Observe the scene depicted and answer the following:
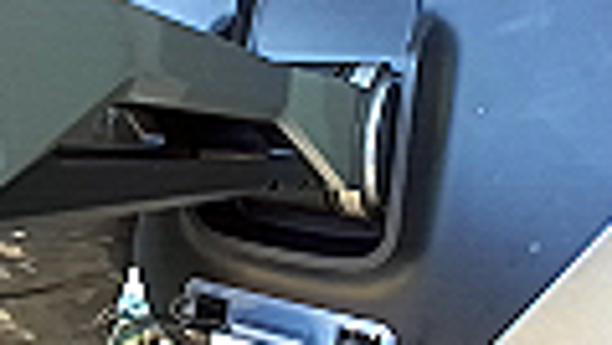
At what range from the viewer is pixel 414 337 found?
1.250 feet

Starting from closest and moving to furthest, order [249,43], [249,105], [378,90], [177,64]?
[177,64] → [249,105] → [378,90] → [249,43]

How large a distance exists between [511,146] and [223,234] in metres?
0.267

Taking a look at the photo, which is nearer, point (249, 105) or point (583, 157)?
point (249, 105)

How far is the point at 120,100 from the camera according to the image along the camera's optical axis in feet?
0.503

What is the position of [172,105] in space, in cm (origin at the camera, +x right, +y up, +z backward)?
(-5.1, 2.5, -18.0)

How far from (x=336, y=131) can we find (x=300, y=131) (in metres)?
0.034

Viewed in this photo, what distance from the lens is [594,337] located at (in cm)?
59.5

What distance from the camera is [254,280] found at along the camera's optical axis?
0.448 metres

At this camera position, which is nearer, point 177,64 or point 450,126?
point 177,64

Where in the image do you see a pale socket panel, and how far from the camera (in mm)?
(290, 332), 425 mm

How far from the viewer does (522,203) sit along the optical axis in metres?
0.350

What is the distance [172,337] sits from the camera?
487 millimetres

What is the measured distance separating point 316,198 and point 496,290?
0.517ft

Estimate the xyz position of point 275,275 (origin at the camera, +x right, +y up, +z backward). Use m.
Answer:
(-0.029, -0.097, -0.437)

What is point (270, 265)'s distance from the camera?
43.8 cm

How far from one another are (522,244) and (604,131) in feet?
0.332

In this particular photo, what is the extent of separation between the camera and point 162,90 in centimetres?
16.9
